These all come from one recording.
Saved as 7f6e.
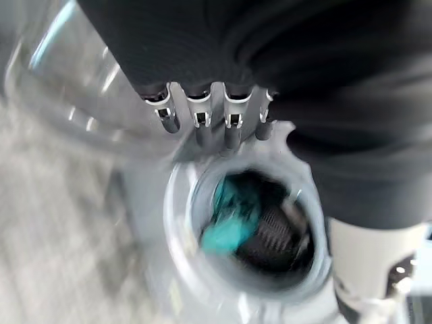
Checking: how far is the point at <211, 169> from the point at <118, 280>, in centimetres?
Around 41.8 cm
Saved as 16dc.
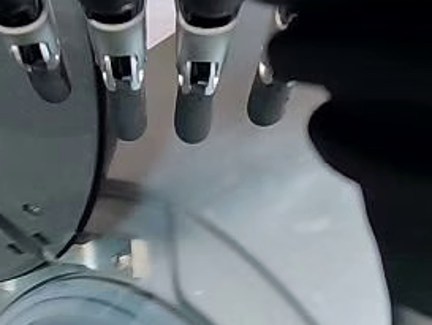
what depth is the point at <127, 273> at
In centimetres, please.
Around 29.3 cm
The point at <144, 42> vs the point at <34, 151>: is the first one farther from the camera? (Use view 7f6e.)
No
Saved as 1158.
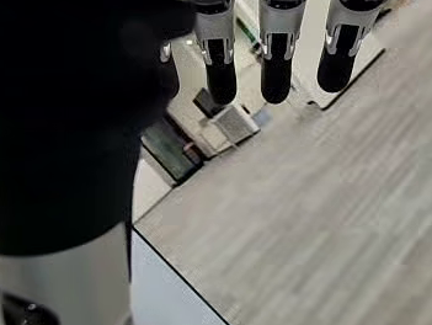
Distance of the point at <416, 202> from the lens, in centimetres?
Around 134.8 cm
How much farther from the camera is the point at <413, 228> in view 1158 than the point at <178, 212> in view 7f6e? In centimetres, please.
63.6 cm
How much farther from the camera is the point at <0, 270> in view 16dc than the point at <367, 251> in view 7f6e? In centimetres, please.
24.4 cm
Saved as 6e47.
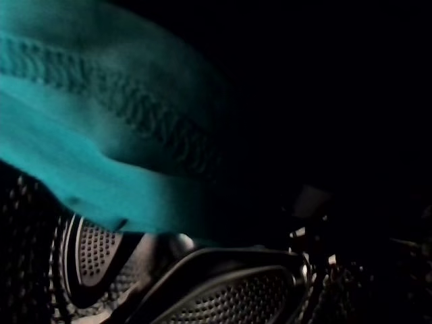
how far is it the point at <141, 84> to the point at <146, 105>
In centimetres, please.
Around 0.4 cm
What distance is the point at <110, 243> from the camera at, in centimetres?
Around 9.9 cm
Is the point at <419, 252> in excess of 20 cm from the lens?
No
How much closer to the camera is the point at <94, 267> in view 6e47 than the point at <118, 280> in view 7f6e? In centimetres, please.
50.7 cm
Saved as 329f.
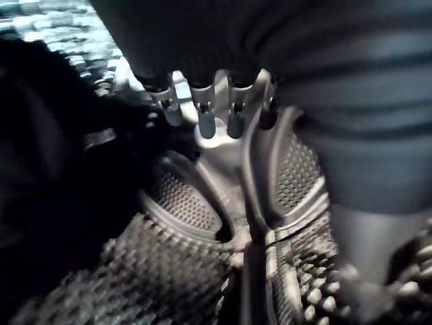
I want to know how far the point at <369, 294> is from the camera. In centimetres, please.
Around 8.9 cm
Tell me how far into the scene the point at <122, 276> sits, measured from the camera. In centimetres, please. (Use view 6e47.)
Around 9.6 cm
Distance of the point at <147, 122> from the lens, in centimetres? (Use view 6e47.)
Around 4.4 cm
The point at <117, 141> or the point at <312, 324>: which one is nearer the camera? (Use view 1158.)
The point at <117, 141>
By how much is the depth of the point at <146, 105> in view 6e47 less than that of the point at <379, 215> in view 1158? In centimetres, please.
140.4 cm
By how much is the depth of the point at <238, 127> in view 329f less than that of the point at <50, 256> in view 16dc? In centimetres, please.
14.4 cm
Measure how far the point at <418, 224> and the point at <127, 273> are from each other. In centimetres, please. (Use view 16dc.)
Around 24.3 cm
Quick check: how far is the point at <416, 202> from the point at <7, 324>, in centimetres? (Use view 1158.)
Around 148.9 cm
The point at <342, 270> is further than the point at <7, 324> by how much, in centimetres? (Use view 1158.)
Around 126.1 cm
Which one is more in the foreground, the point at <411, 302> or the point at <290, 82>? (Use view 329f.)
The point at <290, 82>
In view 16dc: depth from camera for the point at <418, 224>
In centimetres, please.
Around 7.2 cm
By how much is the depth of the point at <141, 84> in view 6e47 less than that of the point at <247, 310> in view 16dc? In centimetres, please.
20.2 cm
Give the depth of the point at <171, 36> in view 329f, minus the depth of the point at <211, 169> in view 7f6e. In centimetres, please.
-47.5 cm
